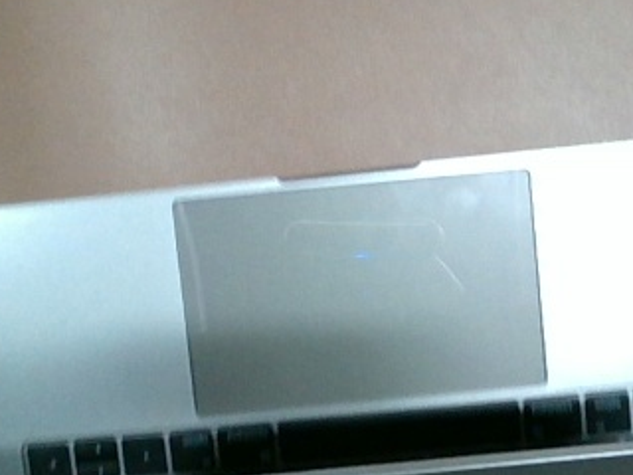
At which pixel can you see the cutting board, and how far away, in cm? Not visible.
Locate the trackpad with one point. [362, 291]
